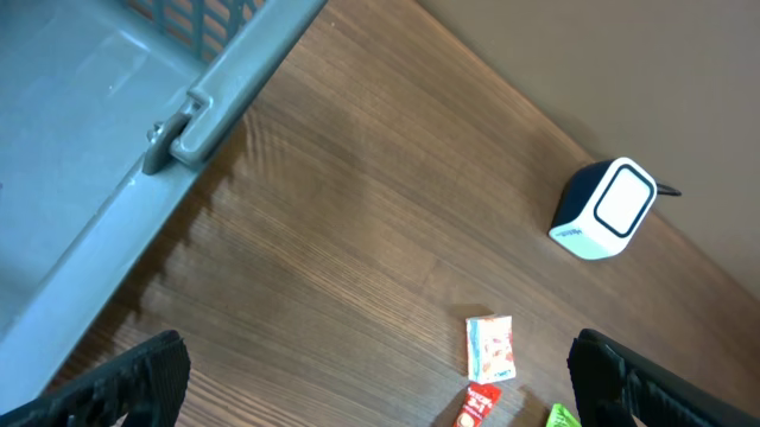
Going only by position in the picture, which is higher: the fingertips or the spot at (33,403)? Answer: The fingertips.
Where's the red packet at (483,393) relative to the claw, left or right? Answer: Right.
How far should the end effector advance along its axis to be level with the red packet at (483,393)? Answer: 0.241 meters.
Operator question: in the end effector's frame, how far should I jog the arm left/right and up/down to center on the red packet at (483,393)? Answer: Right 0.120 meters / down 0.314 meters.
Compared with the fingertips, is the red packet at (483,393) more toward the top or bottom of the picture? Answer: Bottom.
